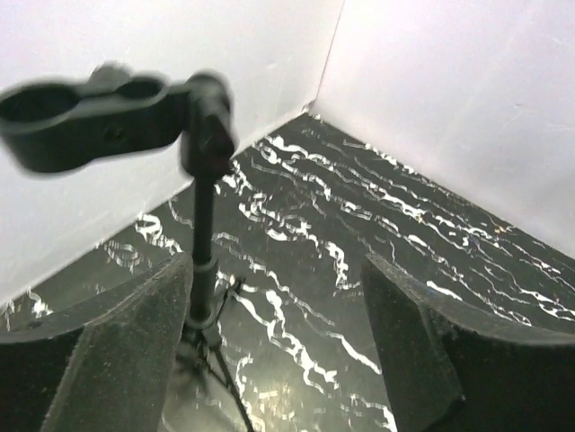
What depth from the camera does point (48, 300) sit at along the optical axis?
33.1 centimetres

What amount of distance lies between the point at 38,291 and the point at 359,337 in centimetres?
32.3

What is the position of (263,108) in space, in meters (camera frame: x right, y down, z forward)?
(-0.026, -0.169, 0.541)

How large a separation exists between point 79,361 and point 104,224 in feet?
1.150

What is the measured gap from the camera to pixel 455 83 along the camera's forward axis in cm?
51.6

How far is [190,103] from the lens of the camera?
0.384ft

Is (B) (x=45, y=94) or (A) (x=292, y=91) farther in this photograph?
(A) (x=292, y=91)

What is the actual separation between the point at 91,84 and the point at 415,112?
0.550 metres

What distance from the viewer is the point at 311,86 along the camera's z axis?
2.073 ft

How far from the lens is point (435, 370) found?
3.16 inches

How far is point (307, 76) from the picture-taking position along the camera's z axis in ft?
1.976

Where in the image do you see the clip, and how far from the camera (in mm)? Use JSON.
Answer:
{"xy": [90, 121], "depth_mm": 109}

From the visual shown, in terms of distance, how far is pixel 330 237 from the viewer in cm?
45.4

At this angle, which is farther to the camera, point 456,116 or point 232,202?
point 456,116

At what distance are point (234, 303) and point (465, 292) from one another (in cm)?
28.8

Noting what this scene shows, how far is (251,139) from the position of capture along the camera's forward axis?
0.552 metres

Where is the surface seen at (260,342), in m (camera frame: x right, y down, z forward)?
(-0.019, 0.121, 0.344)

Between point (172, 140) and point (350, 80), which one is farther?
point (350, 80)
